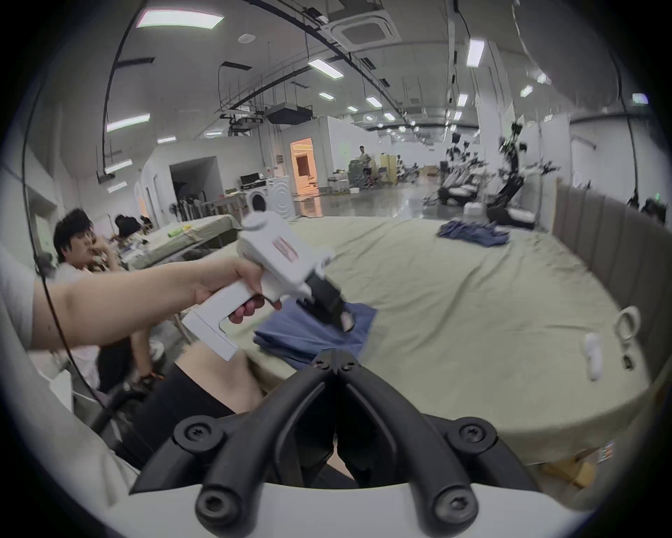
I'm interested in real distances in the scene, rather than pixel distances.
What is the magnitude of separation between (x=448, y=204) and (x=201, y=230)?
4.289 metres

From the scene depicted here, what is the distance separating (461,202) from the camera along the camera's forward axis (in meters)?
3.378

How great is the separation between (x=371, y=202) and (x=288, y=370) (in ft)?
15.240

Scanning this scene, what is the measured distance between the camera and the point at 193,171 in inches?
233.57

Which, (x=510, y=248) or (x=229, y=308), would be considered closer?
(x=229, y=308)

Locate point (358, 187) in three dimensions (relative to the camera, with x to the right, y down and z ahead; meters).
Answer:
(0.777, -2.739, 6.330)

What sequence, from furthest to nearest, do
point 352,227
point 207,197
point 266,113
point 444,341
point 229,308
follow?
1. point 207,197
2. point 266,113
3. point 352,227
4. point 444,341
5. point 229,308

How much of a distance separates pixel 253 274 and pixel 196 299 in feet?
0.332

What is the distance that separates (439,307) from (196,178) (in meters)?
9.318

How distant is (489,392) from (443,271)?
410 millimetres

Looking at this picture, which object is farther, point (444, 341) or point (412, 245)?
point (412, 245)

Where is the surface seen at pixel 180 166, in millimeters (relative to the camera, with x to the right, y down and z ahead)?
(-5394, -3571, 4925)

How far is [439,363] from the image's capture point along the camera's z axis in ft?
0.993

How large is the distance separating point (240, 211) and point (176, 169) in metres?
4.769

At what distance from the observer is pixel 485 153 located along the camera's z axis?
13.012 feet

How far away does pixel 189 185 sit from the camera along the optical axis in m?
6.325

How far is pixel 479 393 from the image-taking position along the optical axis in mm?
227

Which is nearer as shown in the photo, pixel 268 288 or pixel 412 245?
pixel 268 288

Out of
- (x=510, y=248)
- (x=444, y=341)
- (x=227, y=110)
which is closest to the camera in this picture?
(x=444, y=341)

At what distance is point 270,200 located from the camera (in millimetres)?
2896

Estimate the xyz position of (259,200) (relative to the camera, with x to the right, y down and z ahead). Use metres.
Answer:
(-1.251, -1.132, 2.990)

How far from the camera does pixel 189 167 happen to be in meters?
5.467

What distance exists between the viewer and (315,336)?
38.0 centimetres
